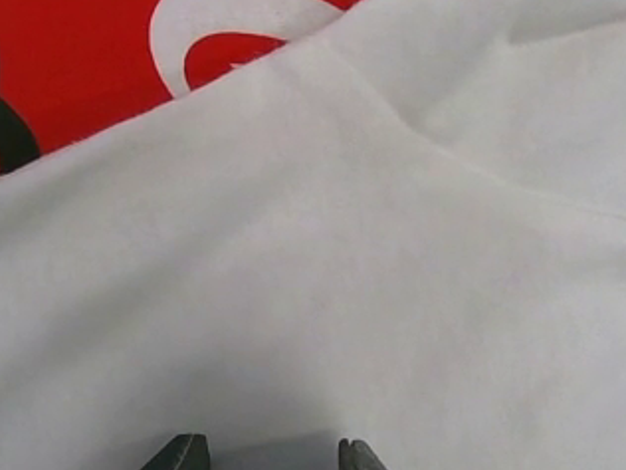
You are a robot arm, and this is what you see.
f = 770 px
distance camera pixel <492, 419>
A. 161 millimeters B. 440 millimeters C. 266 millimeters D. 728 millimeters
-> A.
Need the camera-distance difference: pixel <545, 102> minus pixel <40, 423>.
A. 44 millimeters B. 93 millimeters C. 21 millimeters
-> C.
Give me the range from the camera to pixel <121, 461>.
A. 141 millimeters B. 596 millimeters C. 289 millimeters
-> A.
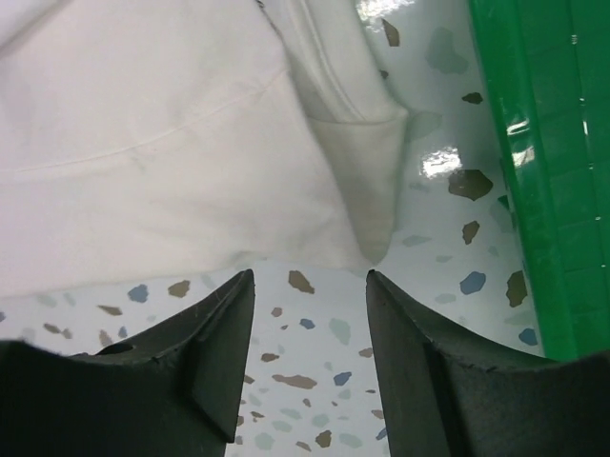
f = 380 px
distance camera pixel <40, 15>
A. 187 millimeters B. 292 millimeters C. 119 millimeters
-> A.
Need the camera-distance difference: pixel <139, 89> minus pixel <412, 47>.
A. 41 millimeters B. 28 millimeters C. 86 millimeters D. 59 millimeters
-> B.
Give me the range from the camera to pixel <140, 46>.
A. 405 millimeters B. 185 millimeters
-> B.
